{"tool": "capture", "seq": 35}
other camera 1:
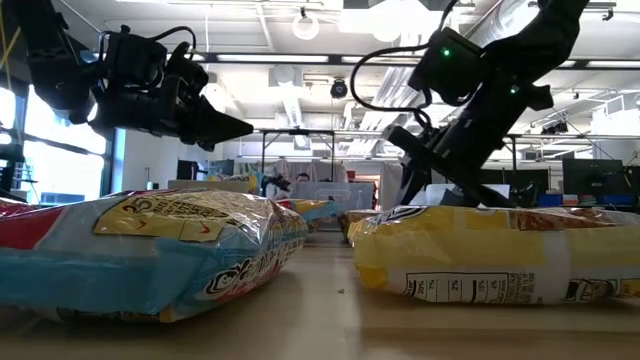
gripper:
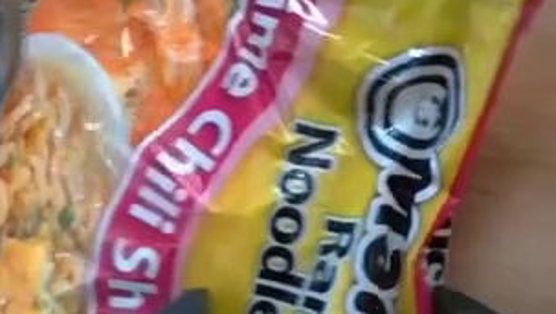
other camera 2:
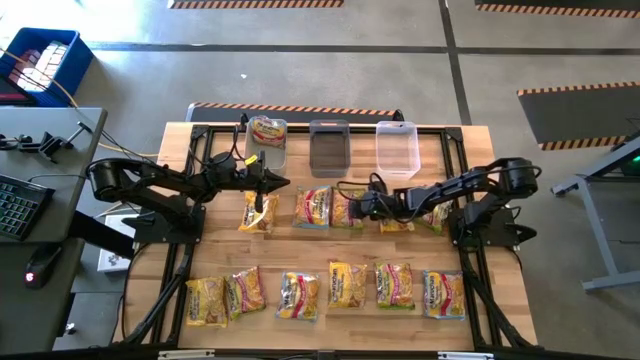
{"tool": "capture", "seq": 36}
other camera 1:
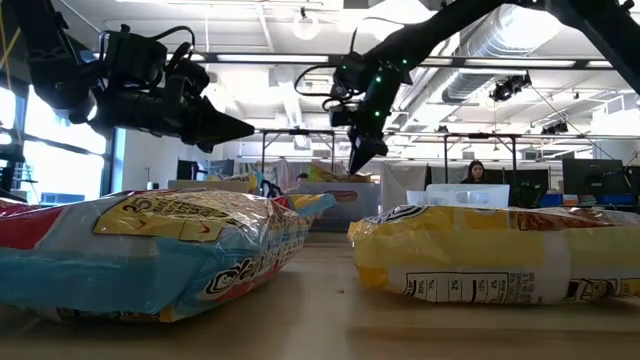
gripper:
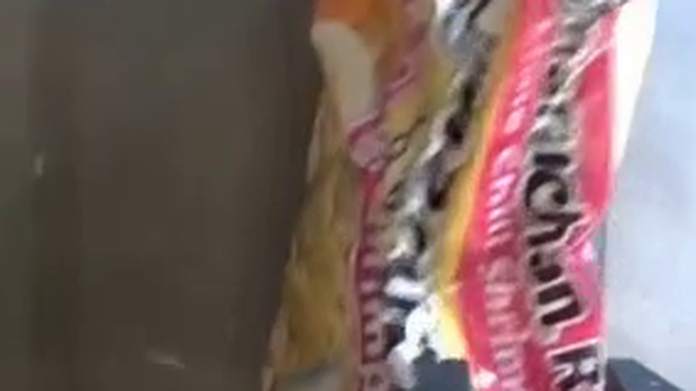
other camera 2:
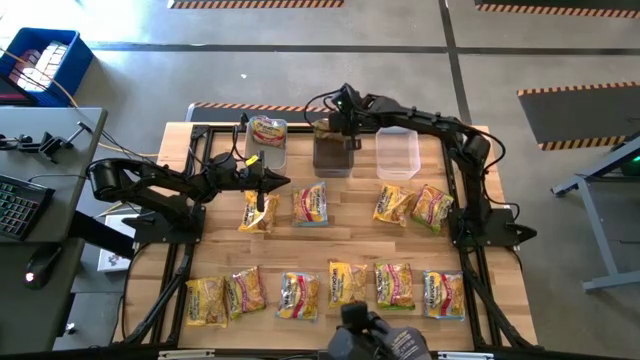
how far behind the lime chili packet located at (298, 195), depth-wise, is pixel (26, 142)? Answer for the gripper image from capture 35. It's 2.6 cm farther away.
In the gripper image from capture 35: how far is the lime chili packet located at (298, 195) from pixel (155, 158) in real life Around 2.8 cm.
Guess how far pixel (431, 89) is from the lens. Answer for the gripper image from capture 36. Roughly 13.3 cm.
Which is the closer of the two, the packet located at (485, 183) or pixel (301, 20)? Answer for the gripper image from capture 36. It's the packet located at (485, 183).
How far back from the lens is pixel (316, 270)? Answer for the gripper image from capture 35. Somewhere near 9.1 cm.
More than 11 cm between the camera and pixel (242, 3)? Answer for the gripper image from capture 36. Yes.
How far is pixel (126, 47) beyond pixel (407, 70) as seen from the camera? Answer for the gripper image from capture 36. by 6.2 cm
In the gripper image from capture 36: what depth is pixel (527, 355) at Its depth is about 11.6 cm.
